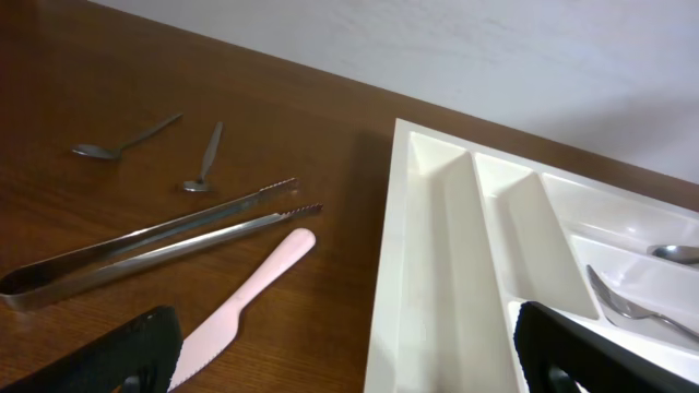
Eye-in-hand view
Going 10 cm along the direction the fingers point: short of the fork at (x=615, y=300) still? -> Yes.
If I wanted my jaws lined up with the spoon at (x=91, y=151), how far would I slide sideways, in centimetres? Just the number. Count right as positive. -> -23.7
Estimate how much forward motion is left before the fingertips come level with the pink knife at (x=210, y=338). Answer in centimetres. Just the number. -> 9.0
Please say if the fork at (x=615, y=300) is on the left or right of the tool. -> right
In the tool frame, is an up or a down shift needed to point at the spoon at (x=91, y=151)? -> down
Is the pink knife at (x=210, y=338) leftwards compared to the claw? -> Yes.
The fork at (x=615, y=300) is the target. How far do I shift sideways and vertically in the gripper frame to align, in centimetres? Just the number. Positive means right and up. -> 25.9, -17.0
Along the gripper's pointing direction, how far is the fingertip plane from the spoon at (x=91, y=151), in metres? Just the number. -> 0.234
